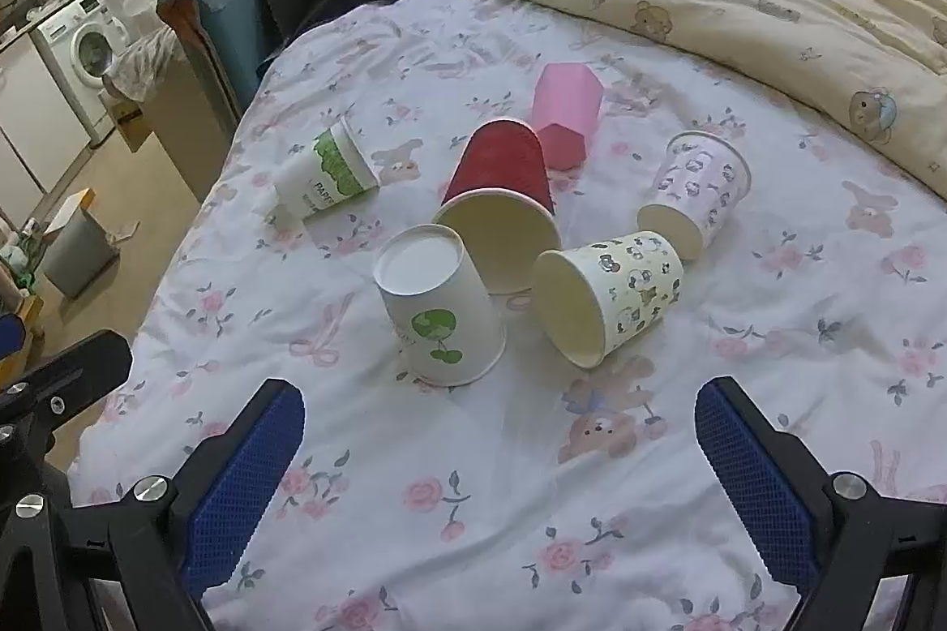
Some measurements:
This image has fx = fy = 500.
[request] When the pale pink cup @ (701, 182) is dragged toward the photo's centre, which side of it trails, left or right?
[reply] right
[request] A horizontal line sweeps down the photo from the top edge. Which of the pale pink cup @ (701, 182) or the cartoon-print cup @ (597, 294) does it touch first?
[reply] the pale pink cup
